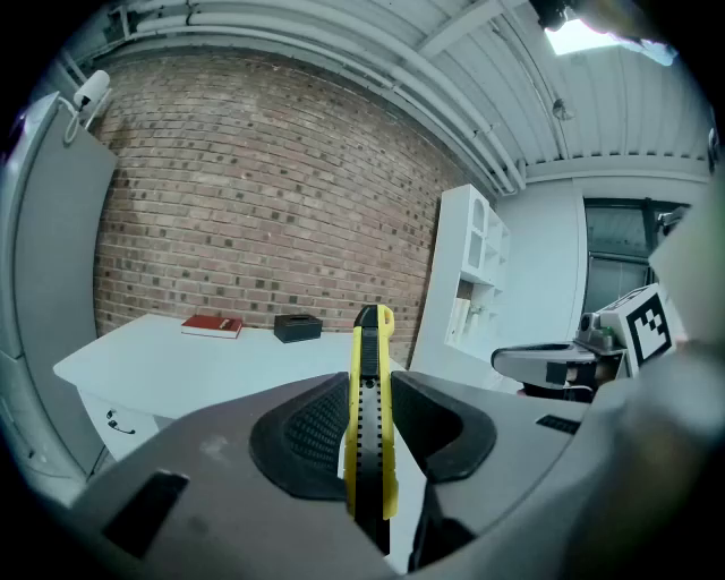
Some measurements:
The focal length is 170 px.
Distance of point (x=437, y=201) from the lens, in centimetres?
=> I'd estimate 127.8 centimetres.
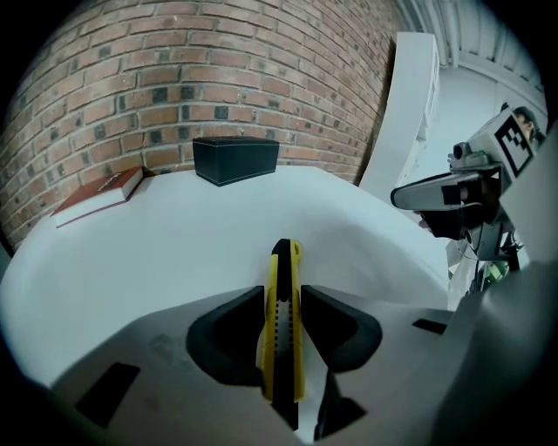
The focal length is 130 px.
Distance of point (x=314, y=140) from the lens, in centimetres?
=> I'd estimate 53.6 centimetres.
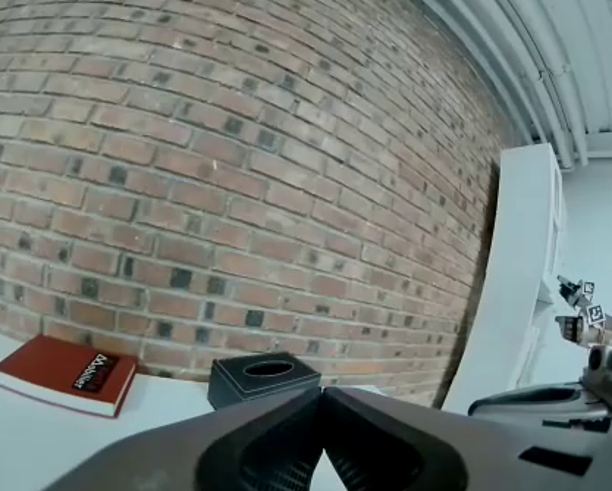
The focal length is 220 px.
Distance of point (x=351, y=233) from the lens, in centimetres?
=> I'd estimate 59.1 centimetres.
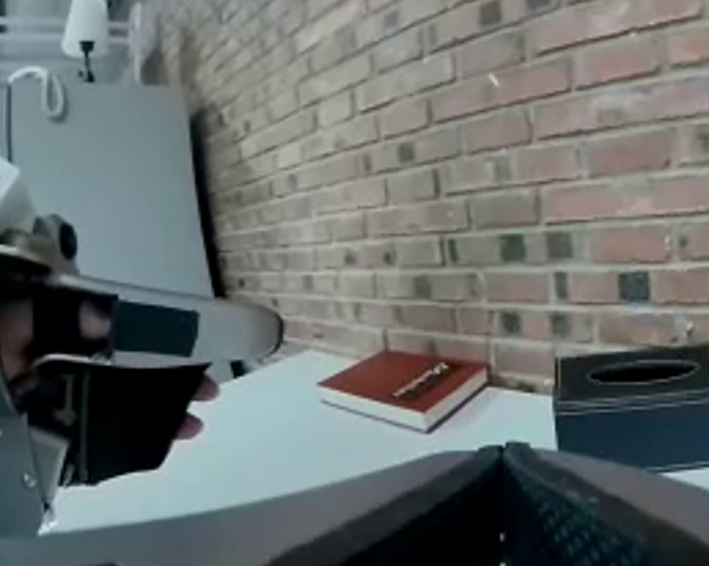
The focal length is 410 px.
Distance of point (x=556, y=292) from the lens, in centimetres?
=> I'd estimate 52.5 centimetres.
